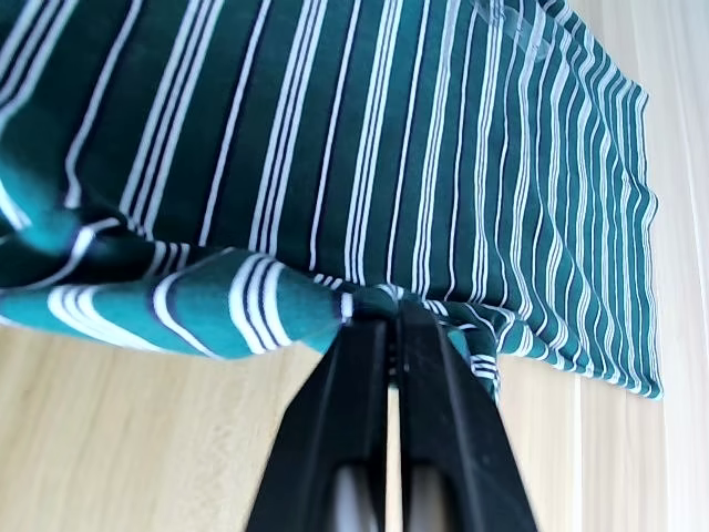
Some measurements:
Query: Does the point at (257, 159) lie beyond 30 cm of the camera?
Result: No
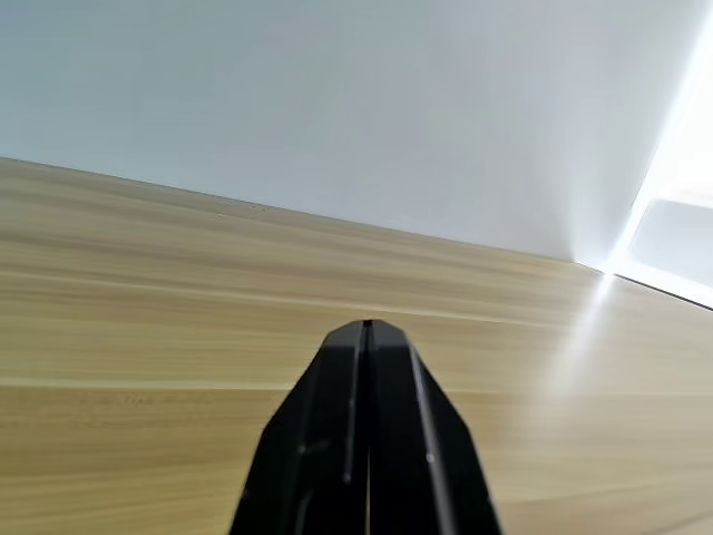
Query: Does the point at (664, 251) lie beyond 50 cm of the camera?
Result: Yes
